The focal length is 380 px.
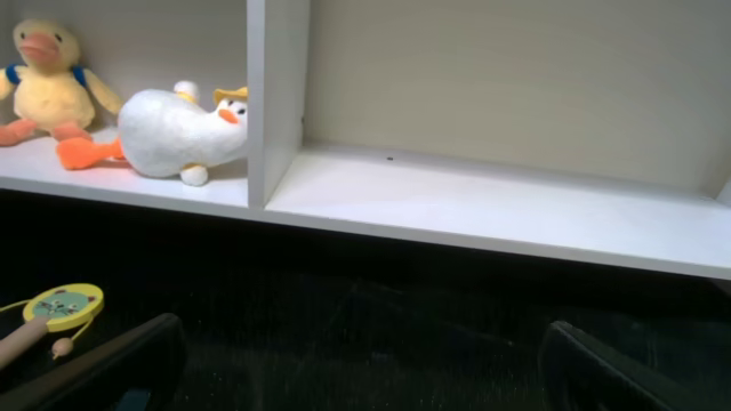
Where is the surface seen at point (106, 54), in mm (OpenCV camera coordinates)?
(-296, -179, 427)

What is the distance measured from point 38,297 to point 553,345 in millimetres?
395

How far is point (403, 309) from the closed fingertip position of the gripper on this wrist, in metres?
0.271

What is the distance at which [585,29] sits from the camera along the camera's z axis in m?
0.415

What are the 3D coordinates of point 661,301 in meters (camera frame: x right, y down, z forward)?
(0.330, 0.103, 0.410)

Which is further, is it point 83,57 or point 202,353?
point 83,57

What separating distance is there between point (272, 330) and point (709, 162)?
0.563 metres

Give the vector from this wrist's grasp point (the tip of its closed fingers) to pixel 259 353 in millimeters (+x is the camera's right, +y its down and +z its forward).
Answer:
(-83, 85, 198)

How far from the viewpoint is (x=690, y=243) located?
353 mm

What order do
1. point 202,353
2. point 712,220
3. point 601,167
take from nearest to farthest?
1. point 202,353
2. point 712,220
3. point 601,167

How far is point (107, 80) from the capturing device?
0.441 meters

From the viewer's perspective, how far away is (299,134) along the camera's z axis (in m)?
0.445

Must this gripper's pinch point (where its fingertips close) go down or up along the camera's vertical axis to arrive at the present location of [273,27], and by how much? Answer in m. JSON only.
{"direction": "up", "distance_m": 0.172}

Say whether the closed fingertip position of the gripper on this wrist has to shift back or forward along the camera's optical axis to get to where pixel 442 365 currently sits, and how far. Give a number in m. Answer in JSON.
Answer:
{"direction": "forward", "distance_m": 0.206}

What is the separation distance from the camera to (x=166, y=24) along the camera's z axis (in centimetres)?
41.0

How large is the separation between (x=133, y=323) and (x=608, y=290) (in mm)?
481

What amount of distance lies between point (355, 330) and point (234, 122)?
0.210 metres

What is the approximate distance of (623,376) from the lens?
0.226 ft

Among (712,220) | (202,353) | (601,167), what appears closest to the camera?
(202,353)

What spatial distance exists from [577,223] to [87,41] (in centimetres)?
56.4

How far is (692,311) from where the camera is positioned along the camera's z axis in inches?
15.80

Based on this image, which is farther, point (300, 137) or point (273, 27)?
point (300, 137)

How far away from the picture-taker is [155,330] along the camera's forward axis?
0.275 feet

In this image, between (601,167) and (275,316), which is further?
(601,167)

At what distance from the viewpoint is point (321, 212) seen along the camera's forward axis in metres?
0.326

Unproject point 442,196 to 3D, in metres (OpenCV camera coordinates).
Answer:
(0.081, -0.012, 0.383)

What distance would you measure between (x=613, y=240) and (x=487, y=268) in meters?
0.134
